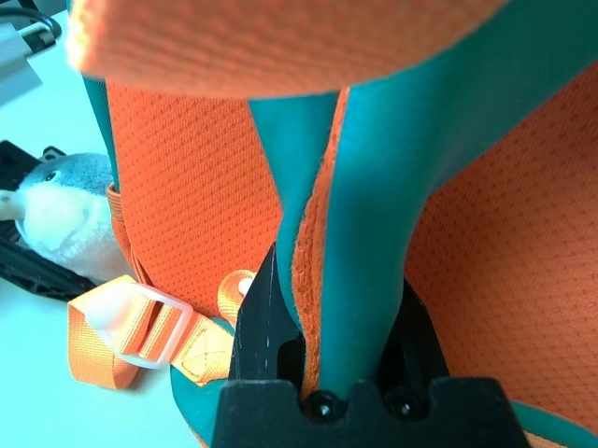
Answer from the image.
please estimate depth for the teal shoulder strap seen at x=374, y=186 That's 6 centimeters.
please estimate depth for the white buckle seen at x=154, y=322 That's 15 centimeters.
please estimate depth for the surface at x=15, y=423 That's 20 centimeters.
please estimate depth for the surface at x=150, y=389 That's 21 centimeters.
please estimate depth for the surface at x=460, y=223 That's 10 centimeters.
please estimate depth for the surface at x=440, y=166 That's 6 centimeters.
